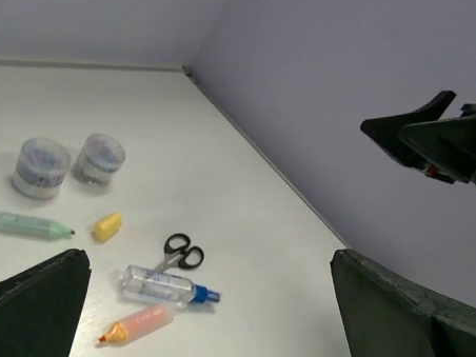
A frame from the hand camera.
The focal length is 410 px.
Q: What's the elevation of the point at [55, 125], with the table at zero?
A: 0.0 centimeters
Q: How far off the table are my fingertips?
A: 30.8 centimeters
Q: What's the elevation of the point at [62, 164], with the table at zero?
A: 4.8 centimeters
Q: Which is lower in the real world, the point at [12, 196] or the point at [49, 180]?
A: the point at [12, 196]
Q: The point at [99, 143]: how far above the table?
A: 4.8 centimeters
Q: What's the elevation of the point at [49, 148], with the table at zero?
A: 5.2 centimeters
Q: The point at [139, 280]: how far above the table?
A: 2.7 centimeters
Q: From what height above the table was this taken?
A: 40.6 centimeters
